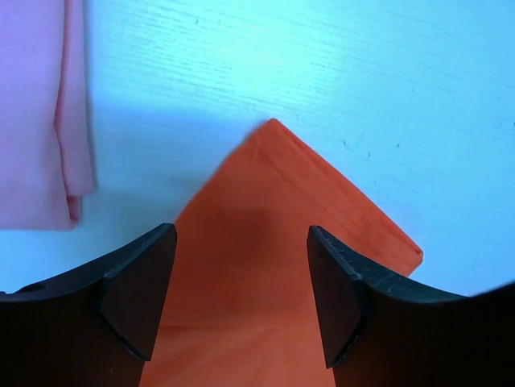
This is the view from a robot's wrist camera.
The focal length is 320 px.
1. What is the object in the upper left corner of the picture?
It is a folded pink cloth.
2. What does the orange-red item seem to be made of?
Soft fabric
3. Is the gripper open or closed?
The gripper is open.
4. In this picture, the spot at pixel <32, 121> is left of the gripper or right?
left
